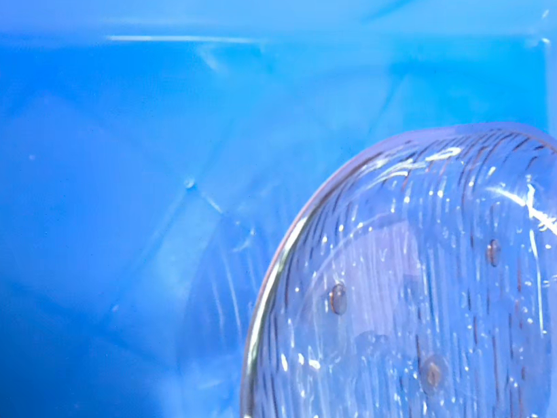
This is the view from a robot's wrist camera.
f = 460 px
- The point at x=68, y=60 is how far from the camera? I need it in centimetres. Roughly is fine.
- about 10 centimetres
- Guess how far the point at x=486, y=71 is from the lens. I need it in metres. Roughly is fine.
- about 0.15 metres
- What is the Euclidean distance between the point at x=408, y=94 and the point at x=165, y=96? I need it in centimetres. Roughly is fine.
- about 7 centimetres
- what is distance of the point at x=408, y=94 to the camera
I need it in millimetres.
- about 137 millimetres
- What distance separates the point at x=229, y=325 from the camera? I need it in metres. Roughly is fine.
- about 0.11 metres
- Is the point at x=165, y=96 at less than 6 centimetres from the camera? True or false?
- false
